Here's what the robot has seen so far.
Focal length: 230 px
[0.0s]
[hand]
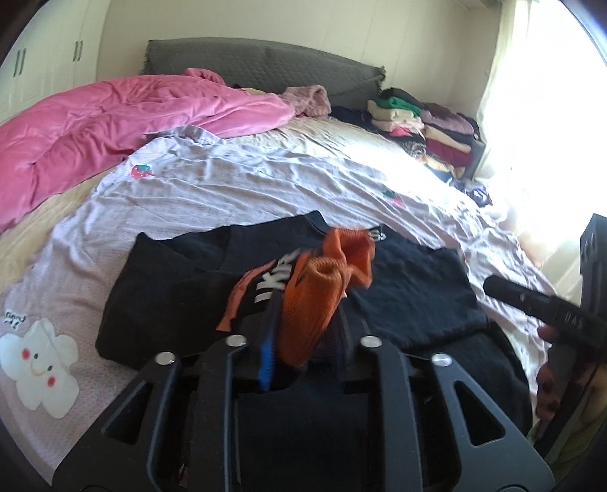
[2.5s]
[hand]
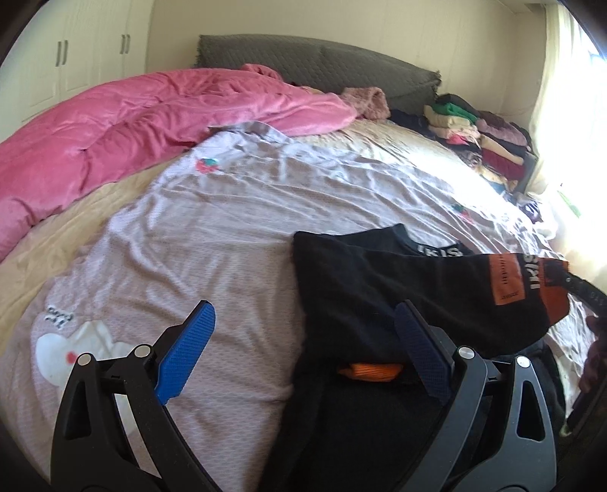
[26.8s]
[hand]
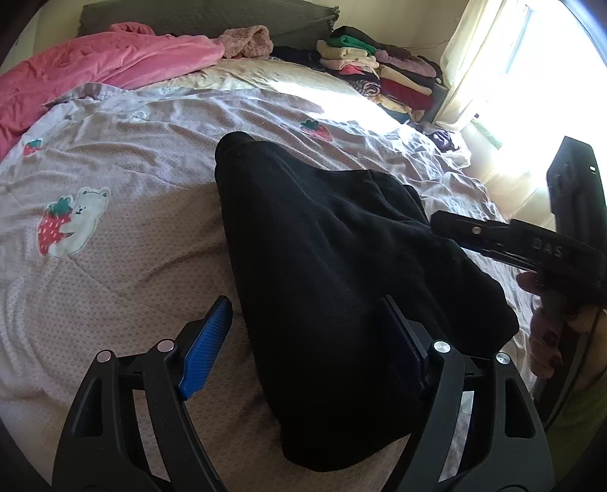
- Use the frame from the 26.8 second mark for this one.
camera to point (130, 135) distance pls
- Maybe 23.4cm.
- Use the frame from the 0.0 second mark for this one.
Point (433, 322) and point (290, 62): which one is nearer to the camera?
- The closer one is point (433, 322).
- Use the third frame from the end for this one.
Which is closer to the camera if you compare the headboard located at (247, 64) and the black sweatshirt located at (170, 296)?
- The black sweatshirt is closest.
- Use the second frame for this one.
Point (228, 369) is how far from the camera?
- Approximately 15.8cm.
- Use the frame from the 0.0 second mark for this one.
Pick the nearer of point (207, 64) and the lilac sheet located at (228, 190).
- The lilac sheet located at (228, 190), by the look of it.
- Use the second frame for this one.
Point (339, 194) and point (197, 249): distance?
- Roughly 25.2cm in a straight line.
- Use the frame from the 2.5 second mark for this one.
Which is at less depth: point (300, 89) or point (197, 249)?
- It looks like point (197, 249) is nearer.
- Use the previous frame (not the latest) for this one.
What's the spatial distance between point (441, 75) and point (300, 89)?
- Around 181.4cm, point to point.
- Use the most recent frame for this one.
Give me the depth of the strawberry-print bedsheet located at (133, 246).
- Maybe 15.1cm.
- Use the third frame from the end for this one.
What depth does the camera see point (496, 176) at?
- 133.8cm.
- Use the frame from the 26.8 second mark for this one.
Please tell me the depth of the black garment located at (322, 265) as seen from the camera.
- Maybe 12.5cm.
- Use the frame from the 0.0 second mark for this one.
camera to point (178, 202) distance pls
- Estimated at 32.9cm.
